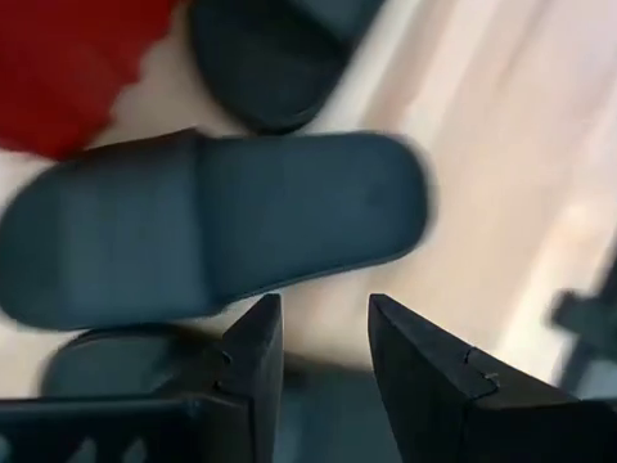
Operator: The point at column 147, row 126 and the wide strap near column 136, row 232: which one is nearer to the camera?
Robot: The wide strap near column 136, row 232.
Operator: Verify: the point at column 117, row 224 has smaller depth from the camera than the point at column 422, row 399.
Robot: No.
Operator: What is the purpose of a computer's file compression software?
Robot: It reduces the size of files so that they occupy less storage space and can be transferred more quickly.
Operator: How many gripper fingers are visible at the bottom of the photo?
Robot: Two fingers.
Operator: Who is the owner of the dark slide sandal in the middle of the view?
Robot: The photo does not indicate who owns the sandal.
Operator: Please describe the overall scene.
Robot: Several dark slide sandals lie on a pale, wood-toned surface, with a red item in the upper left corner. The black jaws of a gripper reach in from the bottom edge, and the image is somewhat blurred.
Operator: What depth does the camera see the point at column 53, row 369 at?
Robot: Approximately 19.9 cm.
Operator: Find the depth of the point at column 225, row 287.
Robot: Approximately 21.6 cm.
